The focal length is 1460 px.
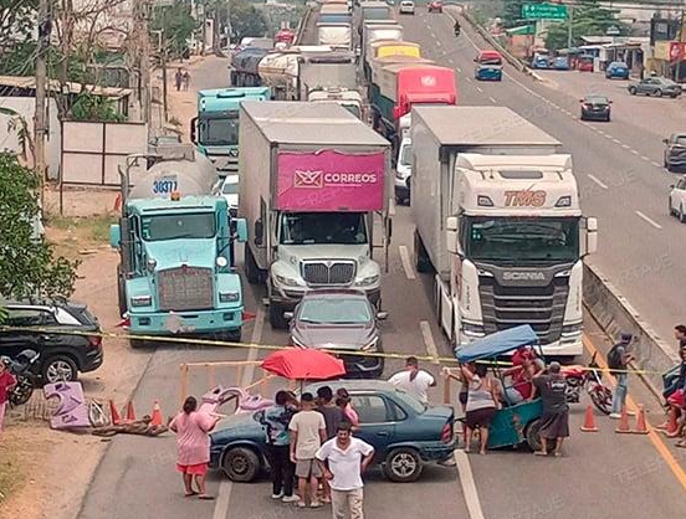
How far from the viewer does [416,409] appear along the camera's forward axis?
18016 mm

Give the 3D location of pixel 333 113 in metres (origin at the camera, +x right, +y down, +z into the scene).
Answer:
(-0.22, -3.40, 33.98)

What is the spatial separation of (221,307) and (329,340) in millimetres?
3081

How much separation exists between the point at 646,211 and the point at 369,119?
1833 cm

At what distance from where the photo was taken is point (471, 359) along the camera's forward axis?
1985 centimetres

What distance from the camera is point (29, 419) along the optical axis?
21.0 meters

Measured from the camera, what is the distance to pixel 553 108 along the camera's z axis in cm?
7717

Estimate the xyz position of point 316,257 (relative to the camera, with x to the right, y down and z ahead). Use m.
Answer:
(-0.49, -0.03, 27.01)

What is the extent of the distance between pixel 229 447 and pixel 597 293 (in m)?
13.0

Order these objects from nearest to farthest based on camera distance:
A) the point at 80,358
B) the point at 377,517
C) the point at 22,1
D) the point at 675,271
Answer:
the point at 377,517, the point at 80,358, the point at 675,271, the point at 22,1

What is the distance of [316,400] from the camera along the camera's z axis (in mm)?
16905

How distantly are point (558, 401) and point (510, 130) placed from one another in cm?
1072

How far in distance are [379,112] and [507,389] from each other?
40.8 m

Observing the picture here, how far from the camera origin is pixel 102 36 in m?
68.4

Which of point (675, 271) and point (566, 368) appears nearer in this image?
point (566, 368)

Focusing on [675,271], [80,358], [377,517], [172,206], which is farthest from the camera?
[675,271]

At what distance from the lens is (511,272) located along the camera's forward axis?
77.9ft

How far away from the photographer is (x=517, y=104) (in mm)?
76910

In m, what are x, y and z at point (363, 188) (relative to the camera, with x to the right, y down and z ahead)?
(0.39, -1.34, 27.45)

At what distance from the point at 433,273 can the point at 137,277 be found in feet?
25.7

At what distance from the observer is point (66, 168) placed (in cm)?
4727

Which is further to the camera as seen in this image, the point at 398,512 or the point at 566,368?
the point at 566,368
